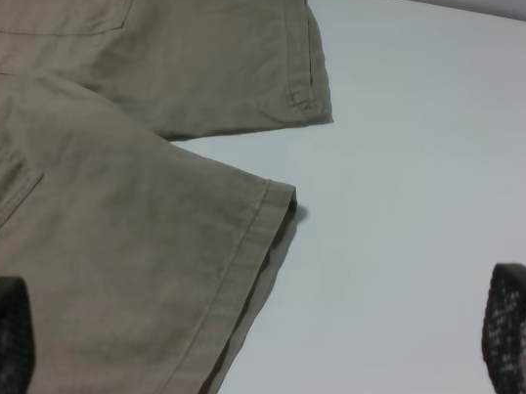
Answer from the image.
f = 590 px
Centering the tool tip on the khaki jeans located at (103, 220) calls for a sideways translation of 10.0 cm left.
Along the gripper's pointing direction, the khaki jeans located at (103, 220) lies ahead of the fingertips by 28.1 cm.
